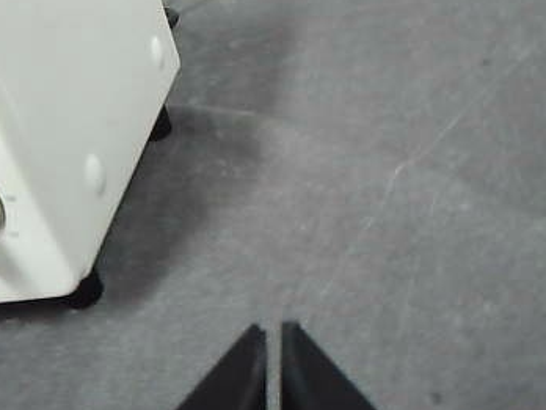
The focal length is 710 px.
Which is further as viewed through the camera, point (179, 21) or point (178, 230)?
point (179, 21)

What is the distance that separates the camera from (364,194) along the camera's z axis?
350 mm

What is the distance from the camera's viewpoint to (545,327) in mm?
263

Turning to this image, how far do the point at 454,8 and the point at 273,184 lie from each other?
22.4 centimetres

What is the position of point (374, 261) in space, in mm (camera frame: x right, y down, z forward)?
(44, 25, 310)

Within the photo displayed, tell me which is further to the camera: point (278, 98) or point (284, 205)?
point (278, 98)

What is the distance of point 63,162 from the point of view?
282 mm

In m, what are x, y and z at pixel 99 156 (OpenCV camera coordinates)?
(-0.077, -0.022, 0.314)

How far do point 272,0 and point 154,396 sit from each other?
0.404 m

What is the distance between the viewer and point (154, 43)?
1.312 ft

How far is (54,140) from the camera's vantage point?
0.276m

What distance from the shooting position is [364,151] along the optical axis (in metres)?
0.379

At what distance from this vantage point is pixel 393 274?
301 mm

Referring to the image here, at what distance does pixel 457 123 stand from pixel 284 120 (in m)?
0.102

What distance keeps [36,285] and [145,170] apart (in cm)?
13.6

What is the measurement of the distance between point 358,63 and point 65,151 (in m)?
0.239

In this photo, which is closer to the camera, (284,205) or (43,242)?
(43,242)

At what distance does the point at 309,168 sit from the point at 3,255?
165 millimetres

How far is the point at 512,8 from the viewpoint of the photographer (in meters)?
0.482

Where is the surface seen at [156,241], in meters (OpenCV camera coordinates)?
(-0.058, 0.018, 0.354)

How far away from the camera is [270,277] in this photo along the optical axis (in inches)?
12.42

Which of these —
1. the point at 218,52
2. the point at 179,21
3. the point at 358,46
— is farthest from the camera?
the point at 179,21

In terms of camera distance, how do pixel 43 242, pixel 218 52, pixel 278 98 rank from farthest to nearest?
pixel 218 52
pixel 278 98
pixel 43 242
